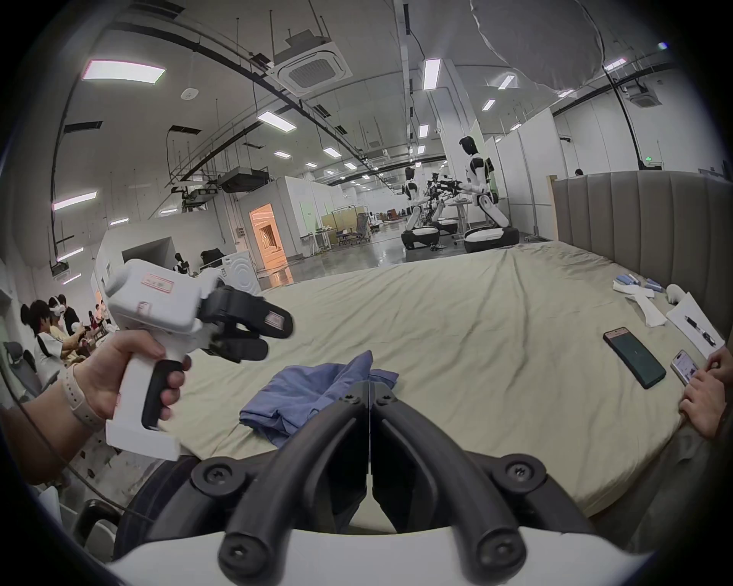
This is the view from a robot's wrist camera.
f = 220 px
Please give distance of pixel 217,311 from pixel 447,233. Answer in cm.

526.4 cm

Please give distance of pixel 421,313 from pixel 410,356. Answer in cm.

19.5 cm

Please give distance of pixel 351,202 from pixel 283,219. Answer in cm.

258.4 cm

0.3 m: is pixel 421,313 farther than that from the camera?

yes

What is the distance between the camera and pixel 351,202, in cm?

759.4 cm

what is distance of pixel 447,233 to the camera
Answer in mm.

4810 mm

